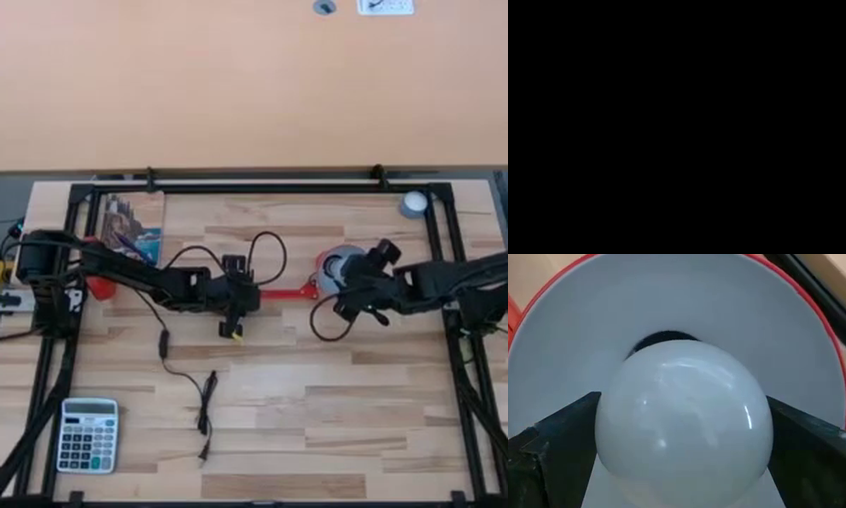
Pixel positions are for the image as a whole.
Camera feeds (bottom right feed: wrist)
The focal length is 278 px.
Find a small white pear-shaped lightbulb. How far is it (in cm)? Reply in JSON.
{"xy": [685, 418], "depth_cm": 7.9}
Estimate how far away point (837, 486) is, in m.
0.064
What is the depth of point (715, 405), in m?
0.080
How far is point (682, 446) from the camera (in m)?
0.078
